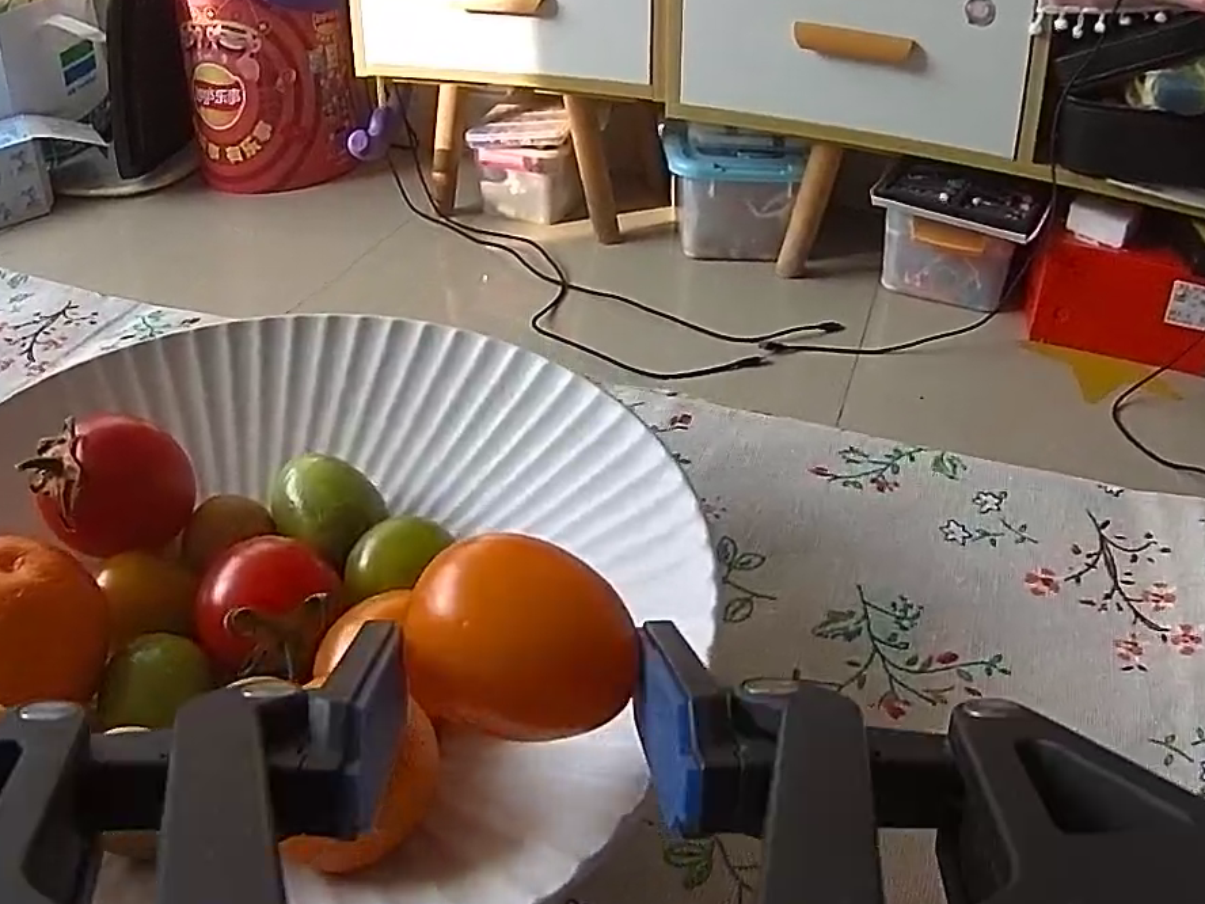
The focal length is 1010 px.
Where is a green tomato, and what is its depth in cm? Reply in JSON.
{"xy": [392, 551], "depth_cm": 22.0}
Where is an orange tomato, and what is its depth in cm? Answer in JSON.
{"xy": [521, 642], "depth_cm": 13.1}
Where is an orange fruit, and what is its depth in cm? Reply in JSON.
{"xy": [16, 612], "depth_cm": 18.5}
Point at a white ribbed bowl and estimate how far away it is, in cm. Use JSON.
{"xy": [475, 435], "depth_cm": 26.4}
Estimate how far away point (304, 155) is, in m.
1.354
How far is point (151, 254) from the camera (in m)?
1.233
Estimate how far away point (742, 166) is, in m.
1.079
